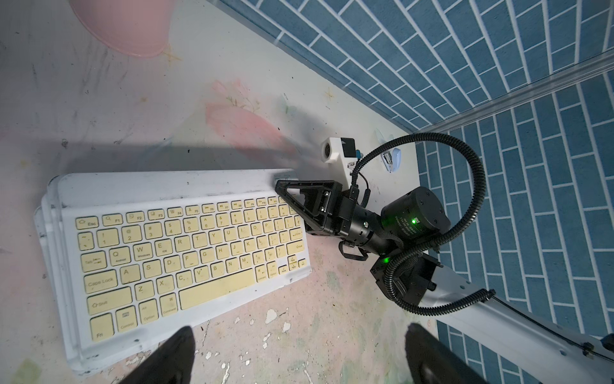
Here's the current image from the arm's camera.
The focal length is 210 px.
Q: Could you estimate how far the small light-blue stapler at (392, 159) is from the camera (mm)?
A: It's about 597 mm away.
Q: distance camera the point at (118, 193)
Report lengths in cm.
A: It's 19.3 cm away.
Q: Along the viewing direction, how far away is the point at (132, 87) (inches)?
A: It's roughly 10.0 in from the lens.
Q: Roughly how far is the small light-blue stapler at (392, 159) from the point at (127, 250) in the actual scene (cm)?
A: My estimate is 59.7 cm.
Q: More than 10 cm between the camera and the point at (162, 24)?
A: yes
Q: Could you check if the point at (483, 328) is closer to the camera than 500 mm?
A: yes
